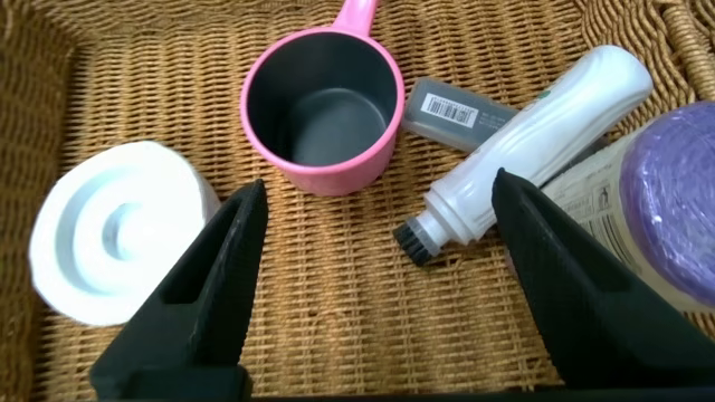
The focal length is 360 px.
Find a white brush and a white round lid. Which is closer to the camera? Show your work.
White brush: at (536, 133), depth: about 18.1 cm
White round lid: at (117, 229), depth: about 22.0 cm
Comparison: 18.1 < 22.0
Closer to the camera: white brush
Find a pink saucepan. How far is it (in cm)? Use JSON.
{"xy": [323, 106], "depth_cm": 23.3}
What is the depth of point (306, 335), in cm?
21.2
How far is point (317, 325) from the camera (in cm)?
21.3
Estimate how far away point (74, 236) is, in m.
0.212
